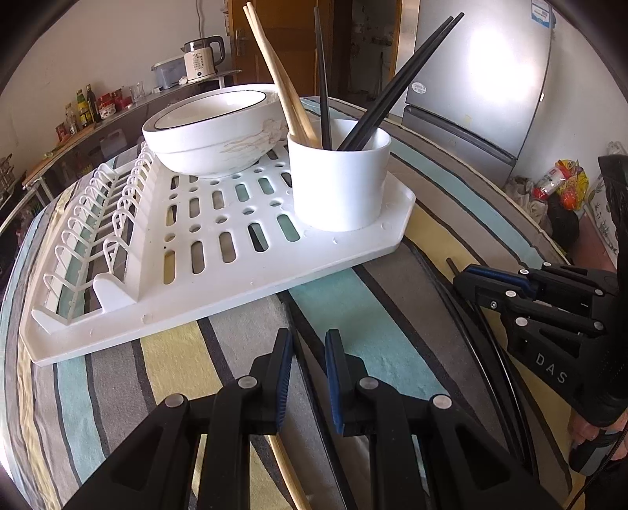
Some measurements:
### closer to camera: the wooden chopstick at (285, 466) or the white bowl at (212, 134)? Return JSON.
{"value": "wooden chopstick"}

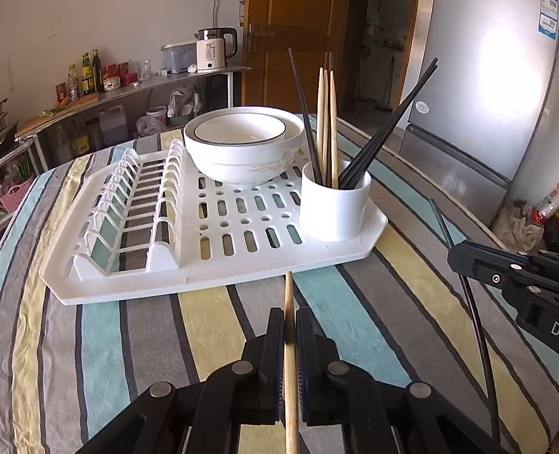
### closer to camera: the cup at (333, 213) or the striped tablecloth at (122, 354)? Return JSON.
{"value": "striped tablecloth"}

